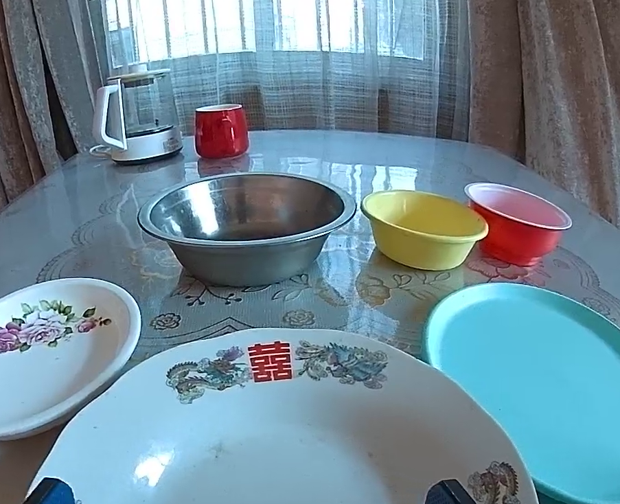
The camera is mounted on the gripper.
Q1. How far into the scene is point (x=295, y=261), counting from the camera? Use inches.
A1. roughly 12.2 in

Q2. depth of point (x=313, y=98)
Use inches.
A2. roughly 44.7 in

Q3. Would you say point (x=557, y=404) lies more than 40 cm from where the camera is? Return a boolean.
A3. false

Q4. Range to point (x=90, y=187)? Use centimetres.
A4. roughly 60.0 cm

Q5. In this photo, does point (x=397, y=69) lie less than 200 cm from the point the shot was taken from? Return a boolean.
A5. true

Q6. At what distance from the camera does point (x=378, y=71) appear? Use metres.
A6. roughly 1.148 m

